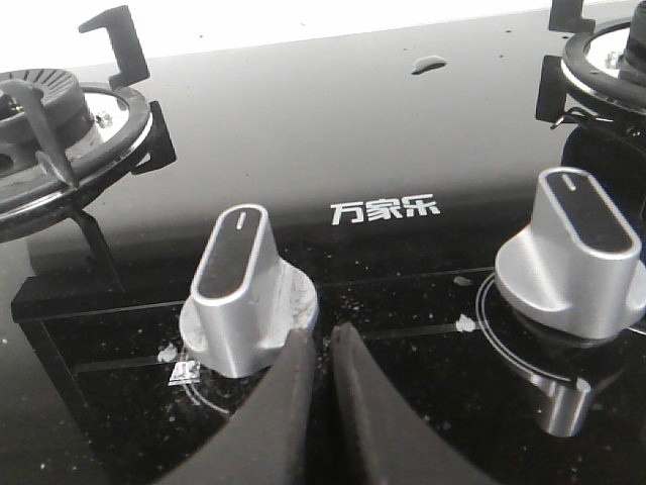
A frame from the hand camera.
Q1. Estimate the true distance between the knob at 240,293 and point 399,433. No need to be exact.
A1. Around 6 cm.

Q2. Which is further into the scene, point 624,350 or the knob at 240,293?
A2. The more distant is point 624,350.

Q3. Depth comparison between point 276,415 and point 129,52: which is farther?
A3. That's point 129,52.

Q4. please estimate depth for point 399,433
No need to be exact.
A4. About 7 cm.

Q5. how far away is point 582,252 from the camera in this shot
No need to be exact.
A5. 12 cm from the camera.

